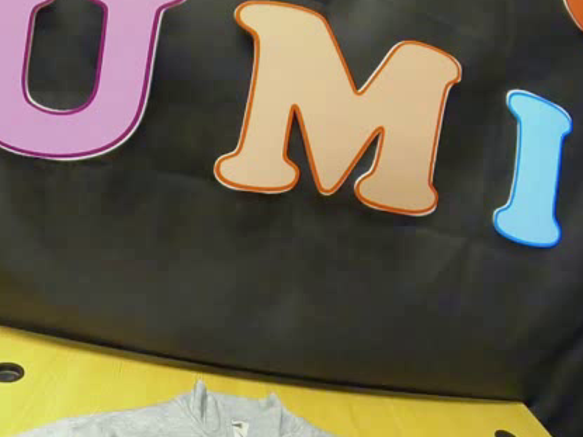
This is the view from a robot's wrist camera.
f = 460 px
From the viewpoint of this photo, the point at (212, 315) is 611 mm away.
Seen from the camera, the point at (460, 59) lies at a depth of 614 mm.
The camera sees the point at (120, 374) at a depth of 548 mm.
The point at (120, 374) and the point at (173, 193) are 293 mm apart.
Seen from the camera, the point at (34, 162) lies at a depth of 528 mm.
